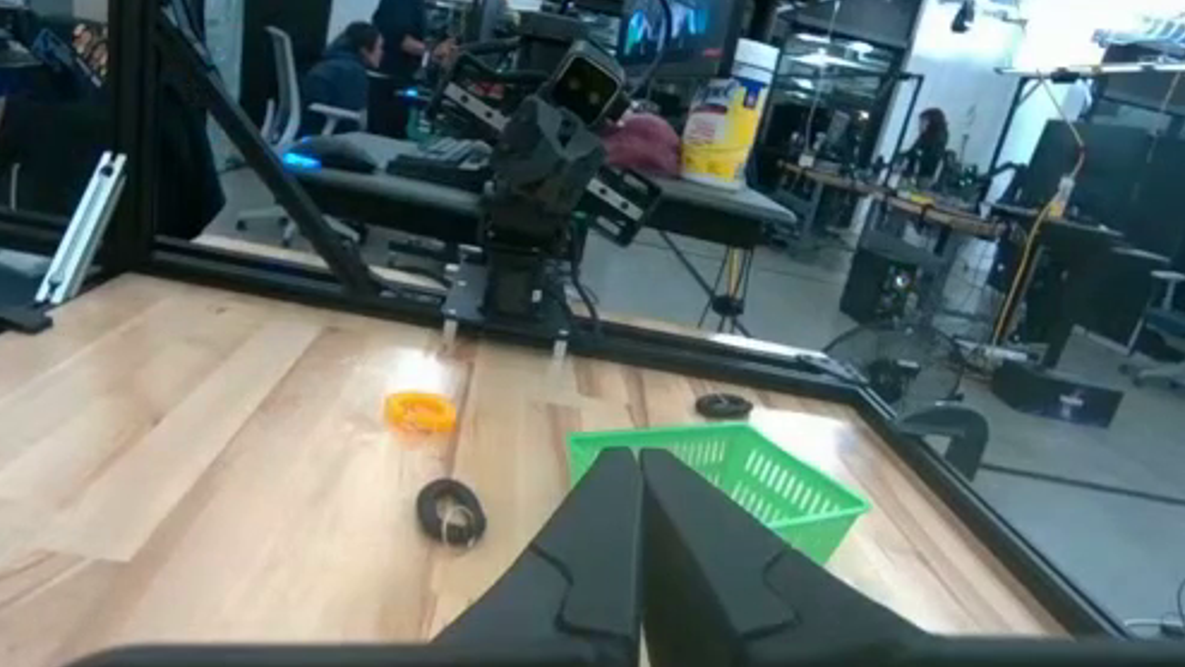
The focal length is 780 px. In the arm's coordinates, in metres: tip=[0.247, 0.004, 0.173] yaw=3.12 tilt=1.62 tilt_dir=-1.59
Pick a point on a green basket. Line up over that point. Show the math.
Green basket: pixel (749, 466)
Spot straight below the gripper: below the picture
Gap right in the picture ≈ 0.153 m
Gap up in the picture ≈ 0.374 m
Picture right, in the arm's axes = (cos(yaw), sin(yaw)) = (cos(3.12), sin(3.12)) = (-1.000, 0.022)
Picture up, in the arm's axes = (-sin(yaw), cos(yaw)) = (-0.022, -1.000)
Move = gap right * picture right + gap up * picture up = 0.153 * (-1.000, 0.022) + 0.374 * (-0.022, -1.000) = (-0.161, -0.371) m
Goal = tip + move = (0.247, 0.004) + (-0.161, -0.371) = (0.086, -0.367) m
Distance to move = sqrt((-0.161)^2 + (-0.371)^2) = 0.404 m
Lined up already (within 0.02 m)? 0.404 >= 0.02, so no
